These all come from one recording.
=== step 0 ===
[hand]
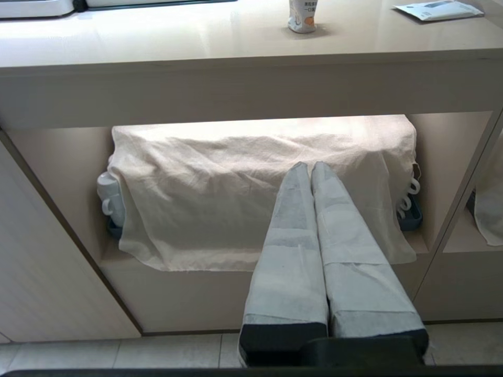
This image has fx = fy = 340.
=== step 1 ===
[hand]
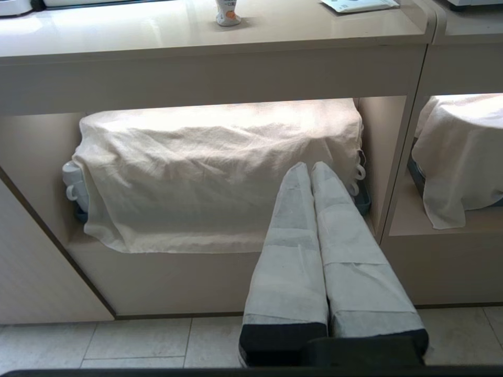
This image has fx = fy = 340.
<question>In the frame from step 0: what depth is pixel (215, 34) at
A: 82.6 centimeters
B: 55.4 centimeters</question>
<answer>B: 55.4 centimeters</answer>
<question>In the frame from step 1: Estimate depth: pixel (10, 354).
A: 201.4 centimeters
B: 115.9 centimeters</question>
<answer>B: 115.9 centimeters</answer>
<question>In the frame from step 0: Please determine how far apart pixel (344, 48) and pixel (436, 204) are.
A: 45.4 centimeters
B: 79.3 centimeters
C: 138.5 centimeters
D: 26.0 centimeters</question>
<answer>A: 45.4 centimeters</answer>
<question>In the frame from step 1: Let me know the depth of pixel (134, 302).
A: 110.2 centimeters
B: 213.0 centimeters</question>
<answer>A: 110.2 centimeters</answer>
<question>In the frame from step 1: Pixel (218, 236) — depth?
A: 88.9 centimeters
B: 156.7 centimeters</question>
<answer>A: 88.9 centimeters</answer>
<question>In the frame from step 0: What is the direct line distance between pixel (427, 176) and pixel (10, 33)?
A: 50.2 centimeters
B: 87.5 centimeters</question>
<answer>B: 87.5 centimeters</answer>
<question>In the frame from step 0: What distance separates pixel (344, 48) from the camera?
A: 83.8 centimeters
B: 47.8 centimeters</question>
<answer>B: 47.8 centimeters</answer>
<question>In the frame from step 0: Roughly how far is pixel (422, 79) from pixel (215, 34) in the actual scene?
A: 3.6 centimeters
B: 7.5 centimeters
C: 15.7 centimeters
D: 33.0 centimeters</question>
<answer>D: 33.0 centimeters</answer>
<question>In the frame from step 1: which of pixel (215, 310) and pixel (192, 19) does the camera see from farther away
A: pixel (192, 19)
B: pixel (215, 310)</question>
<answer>B: pixel (215, 310)</answer>
